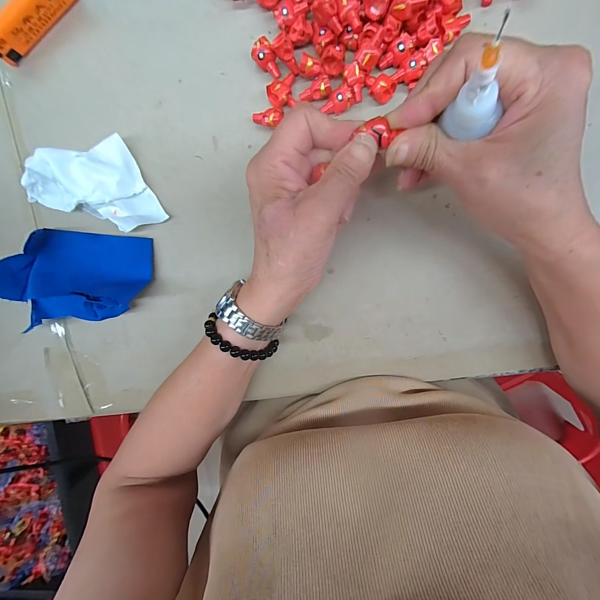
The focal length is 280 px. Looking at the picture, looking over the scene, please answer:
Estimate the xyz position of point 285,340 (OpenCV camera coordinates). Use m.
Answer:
(-0.013, 0.037, 0.260)

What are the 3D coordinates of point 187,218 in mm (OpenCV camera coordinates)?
(-98, -71, 247)

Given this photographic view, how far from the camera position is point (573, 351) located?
0.216 m

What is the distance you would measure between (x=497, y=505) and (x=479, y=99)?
21.1 cm

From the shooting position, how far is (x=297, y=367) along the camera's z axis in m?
0.266

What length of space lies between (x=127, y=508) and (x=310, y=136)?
28.8 cm

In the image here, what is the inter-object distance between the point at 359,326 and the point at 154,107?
0.836 ft

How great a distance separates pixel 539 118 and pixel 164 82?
26.3cm

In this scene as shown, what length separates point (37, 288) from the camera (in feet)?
0.784

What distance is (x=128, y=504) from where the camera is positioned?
21.3cm

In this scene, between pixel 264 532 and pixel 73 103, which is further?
pixel 73 103

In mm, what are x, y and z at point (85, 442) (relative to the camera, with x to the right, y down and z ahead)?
(-390, 259, 517)

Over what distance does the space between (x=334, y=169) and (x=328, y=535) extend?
8.32 inches

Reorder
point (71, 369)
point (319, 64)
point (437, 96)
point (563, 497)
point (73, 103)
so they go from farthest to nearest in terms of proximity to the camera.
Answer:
point (71, 369) → point (73, 103) → point (319, 64) → point (563, 497) → point (437, 96)

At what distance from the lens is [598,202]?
22.8 cm

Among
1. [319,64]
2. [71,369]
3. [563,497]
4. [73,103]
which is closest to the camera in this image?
[563,497]

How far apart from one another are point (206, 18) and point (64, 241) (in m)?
0.221

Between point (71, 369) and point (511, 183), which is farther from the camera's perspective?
point (71, 369)

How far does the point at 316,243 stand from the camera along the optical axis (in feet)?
0.551

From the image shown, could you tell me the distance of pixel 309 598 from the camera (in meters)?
0.141

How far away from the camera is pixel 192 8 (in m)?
0.228

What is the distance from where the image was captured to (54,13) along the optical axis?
0.748ft

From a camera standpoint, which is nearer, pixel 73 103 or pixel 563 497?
pixel 563 497
